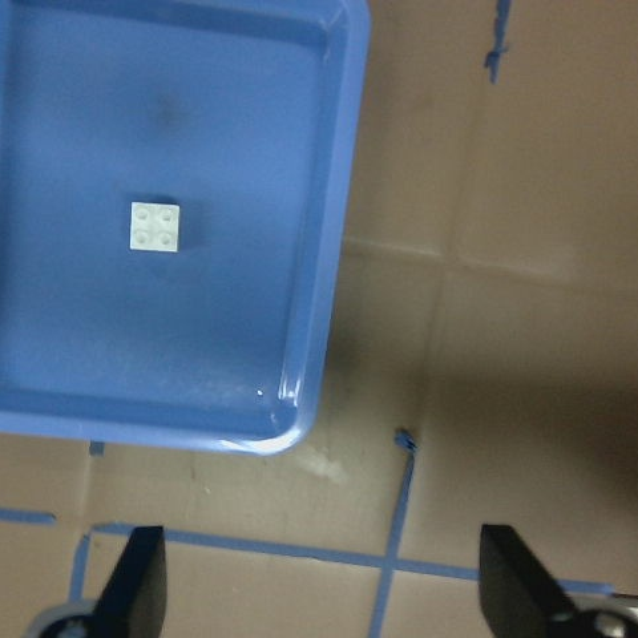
* **fingertip-to-blue tray seen at (x=93, y=106) lateral offset:** left by 14.3 cm
* **camera range to the blue tray seen at (x=93, y=106):** 42.9 cm
* **the blue tray seen at (x=93, y=106) vertical offset from gripper line, gripper frame:** up by 17.5 cm
